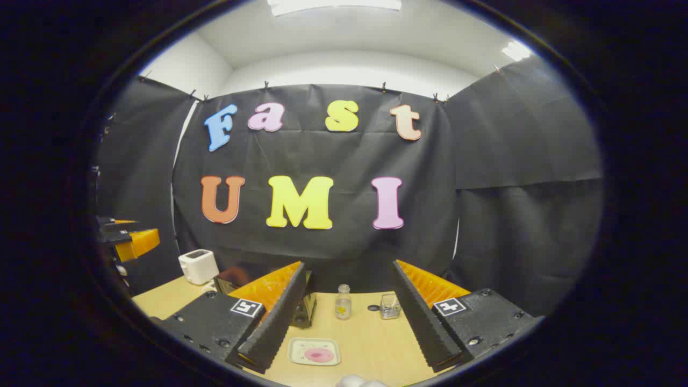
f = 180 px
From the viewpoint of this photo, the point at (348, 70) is 106.2 cm away.
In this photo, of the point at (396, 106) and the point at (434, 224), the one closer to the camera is the point at (434, 224).
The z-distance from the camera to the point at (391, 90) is 102.2 cm.
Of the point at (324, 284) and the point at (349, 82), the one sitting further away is the point at (349, 82).
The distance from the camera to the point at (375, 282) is 83.6 cm.
